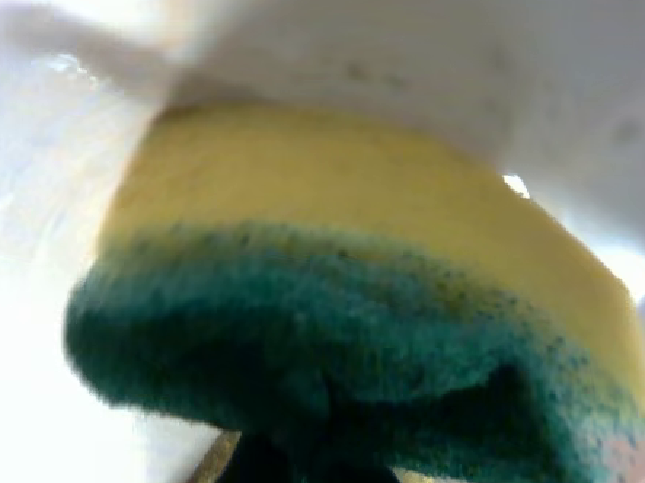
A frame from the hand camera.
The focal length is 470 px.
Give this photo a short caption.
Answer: Blurry close-up of a two-tone sponge
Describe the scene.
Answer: A blurry close-up shows a soft object with a yellow layer and a fuzzy dark green layer, which looks like a sponge. It is in front of a pale, shiny surface with bright highlights. Something dark is partly visible at the bottom edge.
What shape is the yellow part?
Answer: A curved, arching band
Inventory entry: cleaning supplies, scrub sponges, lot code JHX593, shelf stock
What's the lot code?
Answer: The lot code is JHX593.
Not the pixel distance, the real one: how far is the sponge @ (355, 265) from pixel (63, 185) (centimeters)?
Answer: I'd say 4.6 centimeters.
